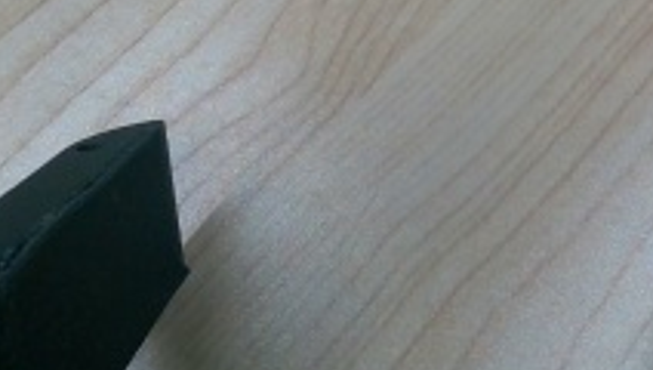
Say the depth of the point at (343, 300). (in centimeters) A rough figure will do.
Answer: I'd say 10 centimeters.
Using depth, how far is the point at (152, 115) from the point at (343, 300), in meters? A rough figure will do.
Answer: The distance is about 0.04 meters.
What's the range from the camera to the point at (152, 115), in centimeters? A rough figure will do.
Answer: That's 11 centimeters.
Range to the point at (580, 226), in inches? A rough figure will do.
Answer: Looks like 4 inches.
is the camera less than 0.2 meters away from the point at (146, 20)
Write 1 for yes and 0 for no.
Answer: 1
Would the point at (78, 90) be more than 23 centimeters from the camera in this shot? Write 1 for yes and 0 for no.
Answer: 0
